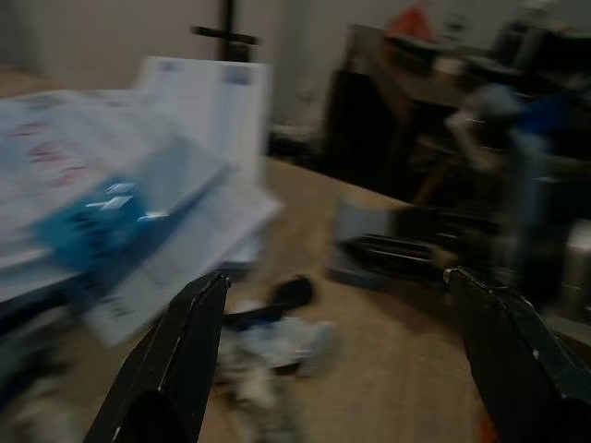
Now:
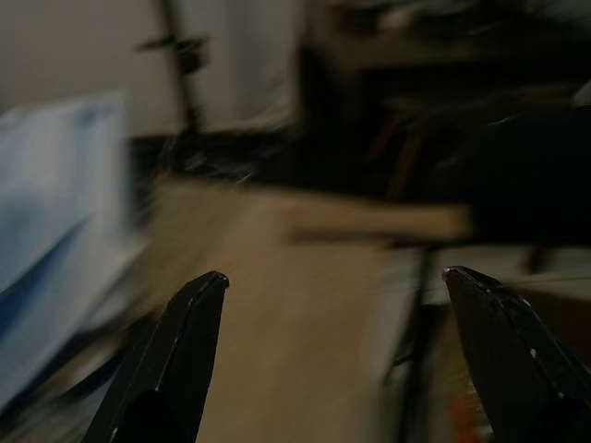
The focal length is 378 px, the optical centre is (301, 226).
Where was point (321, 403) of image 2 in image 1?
[358, 362]
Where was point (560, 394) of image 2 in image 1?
on the gripper
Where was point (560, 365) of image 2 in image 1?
on the gripper
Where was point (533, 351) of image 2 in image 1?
on the gripper
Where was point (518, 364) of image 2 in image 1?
on the gripper
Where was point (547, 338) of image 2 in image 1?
on the gripper
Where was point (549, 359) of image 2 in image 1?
on the gripper
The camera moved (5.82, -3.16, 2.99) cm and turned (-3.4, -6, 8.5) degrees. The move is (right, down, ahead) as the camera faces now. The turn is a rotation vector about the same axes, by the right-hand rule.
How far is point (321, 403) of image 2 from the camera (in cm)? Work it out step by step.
In image 1: (358, 362)
Lens distortion: small
Without the rotation = (358, 362) rotated by (3.4, 6, -8.5) degrees = (416, 327)
Disparity in x = 416 − 321 = 95 px
Pixels from centre = 416 − 301 = 115 px
Depth = (focal length × move right − pixels from centre × move ahead) ÷ disparity = (378 × 5.82 − 115 × 2.99) ÷ 95 = (2199.96 − 343.85) ÷ 95 = 1856.11 ÷ 95 = 19.5 cm
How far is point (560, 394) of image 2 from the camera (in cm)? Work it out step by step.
In image 1: it moves with the camera, so can't triangulate
Estimated depth ≈ 6.2 cm
